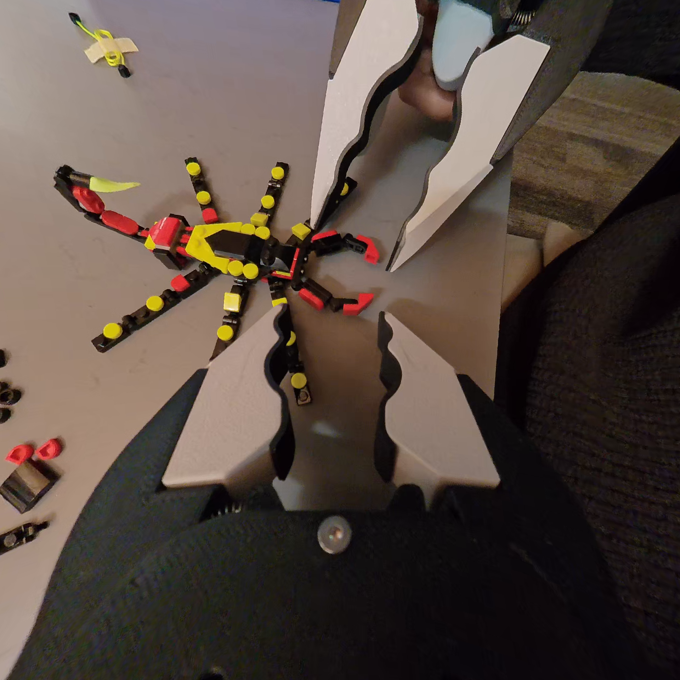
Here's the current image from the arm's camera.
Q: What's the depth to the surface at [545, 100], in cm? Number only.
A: 11.3
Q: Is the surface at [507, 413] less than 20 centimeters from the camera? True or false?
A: true
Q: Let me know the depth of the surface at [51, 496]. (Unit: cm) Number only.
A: 13.0
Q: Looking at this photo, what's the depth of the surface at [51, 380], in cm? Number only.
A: 14.5
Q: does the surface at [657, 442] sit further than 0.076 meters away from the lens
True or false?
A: true
